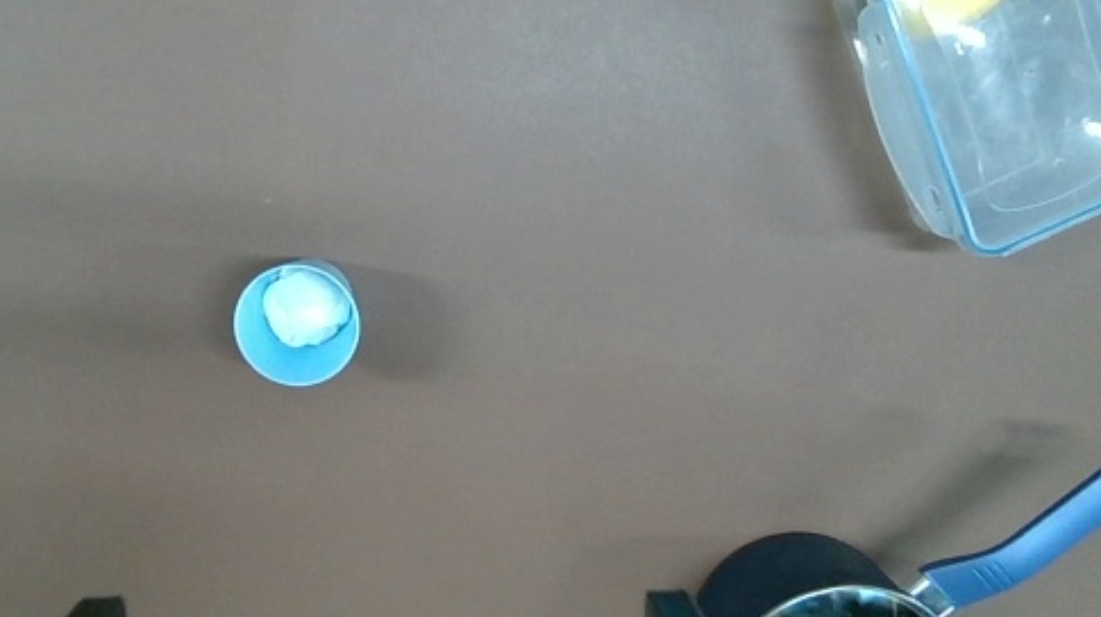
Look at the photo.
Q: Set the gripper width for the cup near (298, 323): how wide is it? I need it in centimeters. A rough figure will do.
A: about 8 centimeters
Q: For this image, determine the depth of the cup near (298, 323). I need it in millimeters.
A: about 606 millimeters
